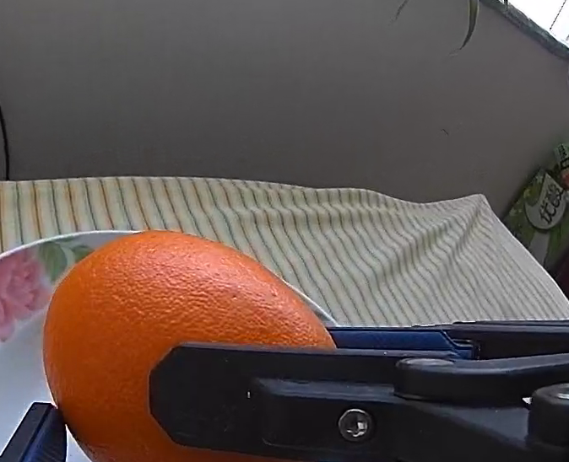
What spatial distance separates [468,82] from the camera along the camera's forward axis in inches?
22.65

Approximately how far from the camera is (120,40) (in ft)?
1.197

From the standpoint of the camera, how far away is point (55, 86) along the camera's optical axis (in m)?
0.364

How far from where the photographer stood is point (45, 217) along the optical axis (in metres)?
0.235

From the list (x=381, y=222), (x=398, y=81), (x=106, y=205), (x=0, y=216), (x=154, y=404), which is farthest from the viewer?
(x=398, y=81)

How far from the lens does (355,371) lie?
7.5 cm

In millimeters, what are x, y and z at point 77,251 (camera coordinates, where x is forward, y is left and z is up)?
(189, 80, -7)

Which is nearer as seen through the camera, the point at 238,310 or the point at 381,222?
the point at 238,310

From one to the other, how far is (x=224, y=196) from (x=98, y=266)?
20.8 centimetres

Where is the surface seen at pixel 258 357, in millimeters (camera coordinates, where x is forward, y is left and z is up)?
(79, 4, -20)

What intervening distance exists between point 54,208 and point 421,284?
226 mm

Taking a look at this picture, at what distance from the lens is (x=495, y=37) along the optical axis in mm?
543

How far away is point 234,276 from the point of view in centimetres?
10.6

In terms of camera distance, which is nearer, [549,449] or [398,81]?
[549,449]

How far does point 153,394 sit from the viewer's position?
3.29 inches

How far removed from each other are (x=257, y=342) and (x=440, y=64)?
1.693ft

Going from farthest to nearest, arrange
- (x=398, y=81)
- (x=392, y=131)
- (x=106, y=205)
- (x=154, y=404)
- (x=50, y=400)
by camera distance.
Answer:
(x=392, y=131) > (x=398, y=81) > (x=106, y=205) > (x=50, y=400) > (x=154, y=404)

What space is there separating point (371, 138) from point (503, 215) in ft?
1.305

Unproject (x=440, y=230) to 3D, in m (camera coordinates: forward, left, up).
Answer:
(0.383, -0.119, 0.002)

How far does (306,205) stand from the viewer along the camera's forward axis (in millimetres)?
339

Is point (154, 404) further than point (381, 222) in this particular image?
No

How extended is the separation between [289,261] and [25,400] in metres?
0.168

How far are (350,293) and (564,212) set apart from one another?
61.3 cm
